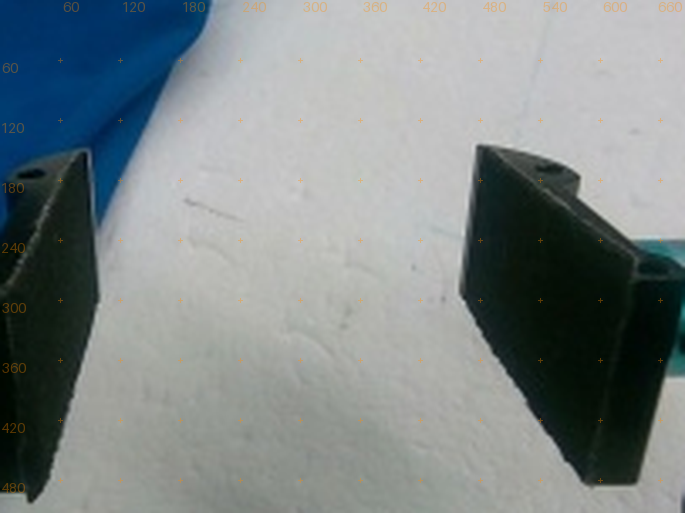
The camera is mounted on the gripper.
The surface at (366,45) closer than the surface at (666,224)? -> no
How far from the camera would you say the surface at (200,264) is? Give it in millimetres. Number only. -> 157
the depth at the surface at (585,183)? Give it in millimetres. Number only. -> 176
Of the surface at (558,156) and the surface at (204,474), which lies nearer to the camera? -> surface at (204,474)
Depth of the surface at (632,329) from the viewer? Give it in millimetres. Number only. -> 77
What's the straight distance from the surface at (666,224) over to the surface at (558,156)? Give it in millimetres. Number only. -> 26
